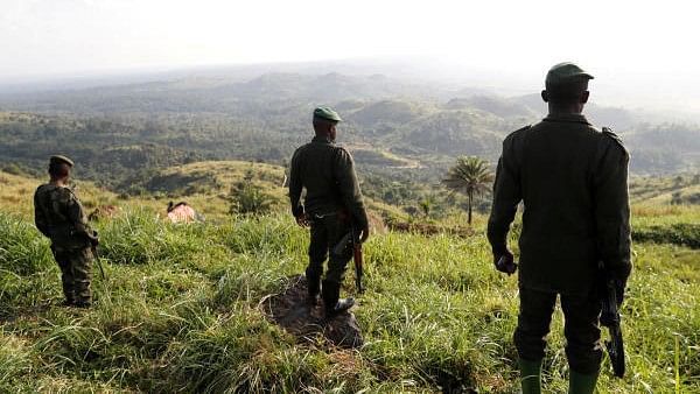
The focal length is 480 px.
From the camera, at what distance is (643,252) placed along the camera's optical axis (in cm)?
1077

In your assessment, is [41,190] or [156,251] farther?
[156,251]

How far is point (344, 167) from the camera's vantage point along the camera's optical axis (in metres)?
4.92

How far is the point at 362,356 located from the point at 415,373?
518 mm

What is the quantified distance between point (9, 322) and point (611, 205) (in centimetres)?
585

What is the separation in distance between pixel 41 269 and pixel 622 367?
6.89 m

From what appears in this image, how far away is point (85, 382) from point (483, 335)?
3.64 meters

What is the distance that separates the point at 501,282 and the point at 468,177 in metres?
25.5

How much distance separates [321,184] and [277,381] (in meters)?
2.00

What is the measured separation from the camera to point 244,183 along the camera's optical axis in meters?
61.1

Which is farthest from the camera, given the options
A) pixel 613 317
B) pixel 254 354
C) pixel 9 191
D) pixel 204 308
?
pixel 9 191

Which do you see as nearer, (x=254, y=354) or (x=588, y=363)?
(x=588, y=363)

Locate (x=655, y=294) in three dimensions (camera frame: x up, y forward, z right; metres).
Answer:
(-1.26, 6.25, 3.95)

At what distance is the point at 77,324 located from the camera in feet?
15.6

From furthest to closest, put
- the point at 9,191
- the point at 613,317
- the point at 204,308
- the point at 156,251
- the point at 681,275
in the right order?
the point at 9,191
the point at 681,275
the point at 156,251
the point at 204,308
the point at 613,317

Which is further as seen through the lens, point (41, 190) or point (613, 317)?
point (41, 190)

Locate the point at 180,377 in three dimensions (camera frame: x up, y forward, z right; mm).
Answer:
(-1559, 4168, -1468)

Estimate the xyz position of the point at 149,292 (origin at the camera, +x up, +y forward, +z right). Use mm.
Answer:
(-1189, 6027, -2503)

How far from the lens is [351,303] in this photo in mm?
5207

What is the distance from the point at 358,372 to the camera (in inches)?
159

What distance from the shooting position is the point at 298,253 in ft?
24.6

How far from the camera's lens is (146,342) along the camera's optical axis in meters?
4.71

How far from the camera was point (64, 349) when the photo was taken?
14.8 ft
